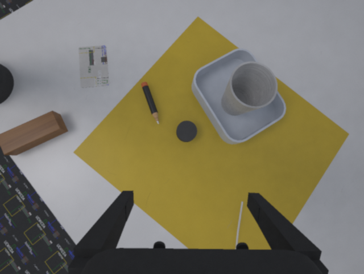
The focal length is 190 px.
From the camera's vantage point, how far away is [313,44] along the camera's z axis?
41.3cm

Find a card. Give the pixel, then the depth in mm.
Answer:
(93, 66), 369 mm

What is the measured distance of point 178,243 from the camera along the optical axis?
1.096 ft

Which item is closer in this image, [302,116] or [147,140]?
[147,140]

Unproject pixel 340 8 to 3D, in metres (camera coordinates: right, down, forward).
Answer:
(0.370, -0.300, 0.432)

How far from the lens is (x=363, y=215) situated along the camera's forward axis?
0.37 metres

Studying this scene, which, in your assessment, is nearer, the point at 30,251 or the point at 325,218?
the point at 325,218

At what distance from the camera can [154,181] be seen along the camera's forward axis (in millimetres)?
346

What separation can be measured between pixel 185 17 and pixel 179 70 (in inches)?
4.79

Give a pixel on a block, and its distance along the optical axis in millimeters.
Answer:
[32,133], 318 millimeters

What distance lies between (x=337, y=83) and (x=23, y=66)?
64.9 cm

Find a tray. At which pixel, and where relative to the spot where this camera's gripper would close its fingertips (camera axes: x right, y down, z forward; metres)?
(213,91), offset (0.059, -0.139, 0.239)

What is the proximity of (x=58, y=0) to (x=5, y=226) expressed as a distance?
3.838 ft

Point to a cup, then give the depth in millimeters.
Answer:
(249, 88), 352 millimeters

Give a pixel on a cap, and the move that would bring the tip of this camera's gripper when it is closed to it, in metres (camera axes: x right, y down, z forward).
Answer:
(186, 131), offset (0.002, -0.056, 0.207)

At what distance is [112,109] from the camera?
360mm

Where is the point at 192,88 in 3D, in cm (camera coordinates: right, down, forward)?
(2.0, -9.8, 37.4)

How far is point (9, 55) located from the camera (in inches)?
14.22

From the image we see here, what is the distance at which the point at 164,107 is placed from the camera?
36.8 centimetres

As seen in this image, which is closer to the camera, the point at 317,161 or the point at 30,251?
the point at 317,161

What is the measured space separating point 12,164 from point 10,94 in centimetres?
93.4

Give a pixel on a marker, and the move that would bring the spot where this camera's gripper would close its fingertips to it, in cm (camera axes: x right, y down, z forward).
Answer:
[150, 100], offset (-6.7, -11.5, 21.6)

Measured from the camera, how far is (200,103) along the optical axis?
14.41 inches
